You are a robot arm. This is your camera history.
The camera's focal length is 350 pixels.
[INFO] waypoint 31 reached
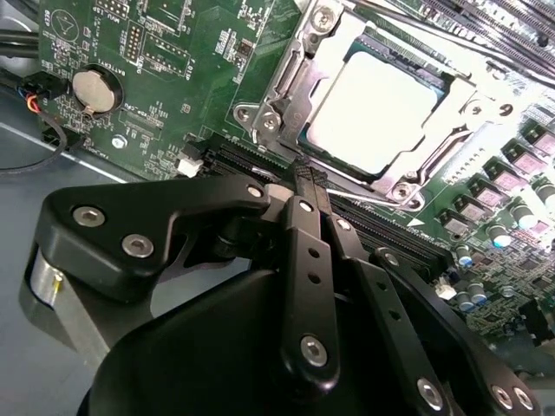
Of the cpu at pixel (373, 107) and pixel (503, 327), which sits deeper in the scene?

pixel (503, 327)

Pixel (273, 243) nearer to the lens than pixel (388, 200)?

yes

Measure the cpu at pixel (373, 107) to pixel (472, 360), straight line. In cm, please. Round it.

10 centimeters

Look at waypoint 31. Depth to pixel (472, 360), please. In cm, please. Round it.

8 centimeters

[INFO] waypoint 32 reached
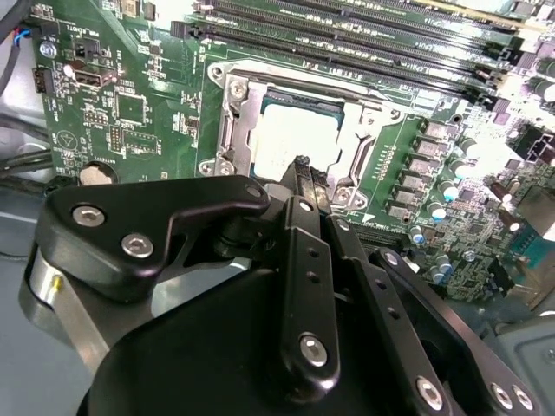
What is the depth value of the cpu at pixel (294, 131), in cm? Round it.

18 centimeters

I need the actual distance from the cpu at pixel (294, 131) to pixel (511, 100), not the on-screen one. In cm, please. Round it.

11 centimeters

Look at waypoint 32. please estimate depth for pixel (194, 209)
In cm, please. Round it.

9 centimeters

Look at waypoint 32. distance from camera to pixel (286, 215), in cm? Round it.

11 centimeters

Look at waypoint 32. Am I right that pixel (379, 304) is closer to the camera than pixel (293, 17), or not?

yes

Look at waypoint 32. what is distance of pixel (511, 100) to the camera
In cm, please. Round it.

17 centimeters

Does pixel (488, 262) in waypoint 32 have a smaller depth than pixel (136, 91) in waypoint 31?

no

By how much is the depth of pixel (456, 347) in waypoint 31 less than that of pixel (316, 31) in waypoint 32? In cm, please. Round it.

7 centimeters

